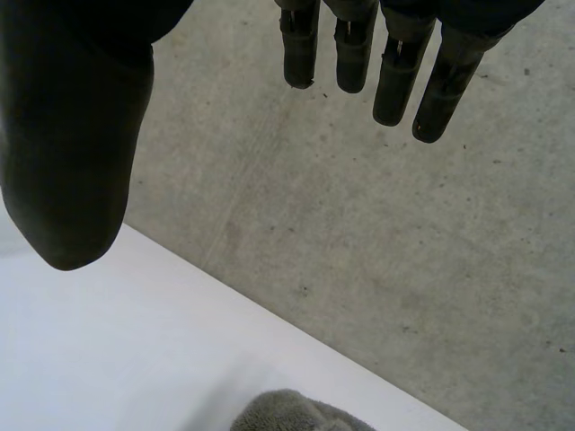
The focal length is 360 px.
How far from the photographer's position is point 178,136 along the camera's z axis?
0.74m

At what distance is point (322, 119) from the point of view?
0.67 m

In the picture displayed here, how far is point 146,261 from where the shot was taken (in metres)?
0.68

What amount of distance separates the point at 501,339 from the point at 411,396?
19.1 centimetres

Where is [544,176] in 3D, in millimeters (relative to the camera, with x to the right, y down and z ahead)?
(431, -60, 582)

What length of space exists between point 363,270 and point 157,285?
14.71 inches

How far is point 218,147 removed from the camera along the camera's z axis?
2.363 feet

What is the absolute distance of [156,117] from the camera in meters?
0.75

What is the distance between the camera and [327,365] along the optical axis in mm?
635

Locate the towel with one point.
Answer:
[296,414]

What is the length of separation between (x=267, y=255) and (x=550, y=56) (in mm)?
593

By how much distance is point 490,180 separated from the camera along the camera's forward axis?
1.976 feet

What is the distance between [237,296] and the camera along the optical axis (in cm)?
70.6

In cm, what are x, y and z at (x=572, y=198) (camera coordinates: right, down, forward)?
(47.2, -2.2, 57.3)

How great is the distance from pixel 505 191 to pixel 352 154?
0.27 meters
